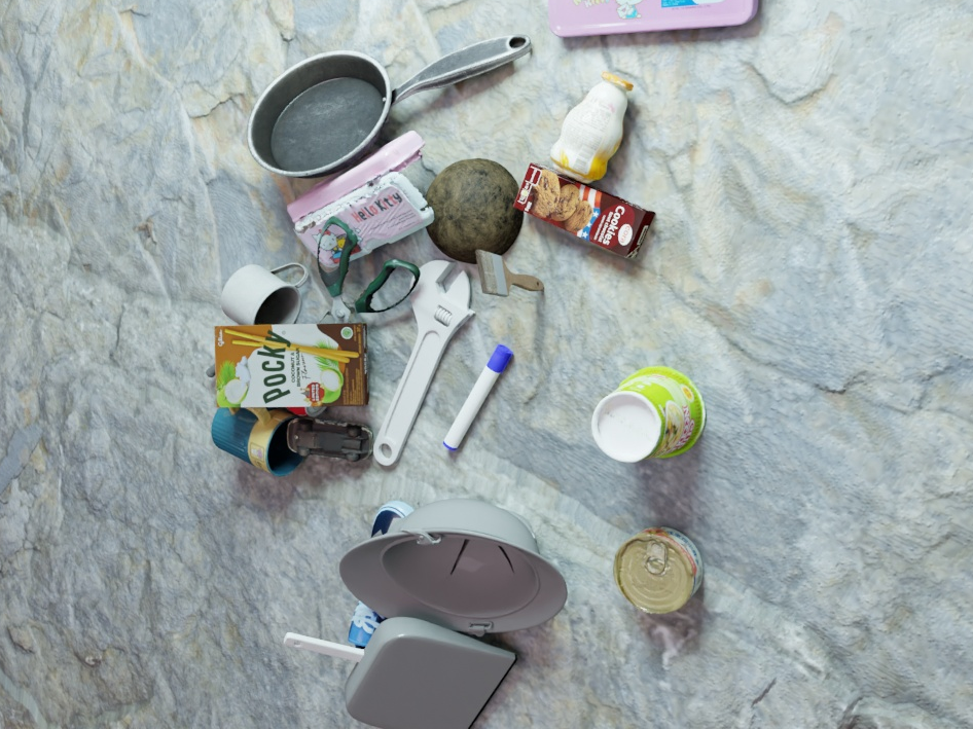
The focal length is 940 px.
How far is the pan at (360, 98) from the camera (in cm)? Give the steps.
Edge pixels: (288, 177), (512, 35)
Physical size across the view: about 30.8 cm
Size in the image = sqrt((512 - 288)^2 + (177 - 35)^2) = 265 px
Depth = focal length * physical size / size in the image = 940 * 30.8 / 265 = 109.3 cm
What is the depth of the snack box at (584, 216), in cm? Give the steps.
Edge pixels: (520, 185), (645, 238)
Physical size across the view: about 14.5 cm
Size in the image = sqrt((645 - 520)^2 + (238 - 185)^2) = 136 px
Depth = focal length * physical size / size in the image = 940 * 14.5 / 136 = 100.2 cm
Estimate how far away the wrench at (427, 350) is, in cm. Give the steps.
Edge pixels: (445, 260), (391, 465)
Physical size across the view: about 26.0 cm
Size in the image = sqrt((445 - 391)^2 + (465 - 260)^2) = 212 px
Depth = focal length * physical size / size in the image = 940 * 26.0 / 212 = 115.3 cm
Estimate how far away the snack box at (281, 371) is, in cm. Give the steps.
Edge pixels: (213, 368), (367, 363)
Physical size across the view: about 18.9 cm
Size in the image = sqrt((367 - 213)^2 + (368 - 363)^2) = 154 px
Depth = focal length * physical size / size in the image = 940 * 18.9 / 154 = 115.4 cm
